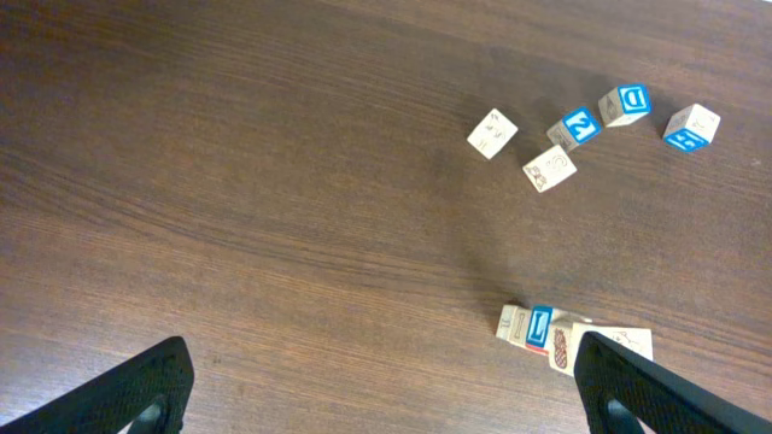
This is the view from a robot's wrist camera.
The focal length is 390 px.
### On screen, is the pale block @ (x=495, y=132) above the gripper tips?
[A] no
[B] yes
B

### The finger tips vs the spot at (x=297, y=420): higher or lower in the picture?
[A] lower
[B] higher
B

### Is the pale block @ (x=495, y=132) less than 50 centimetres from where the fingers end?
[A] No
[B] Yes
B

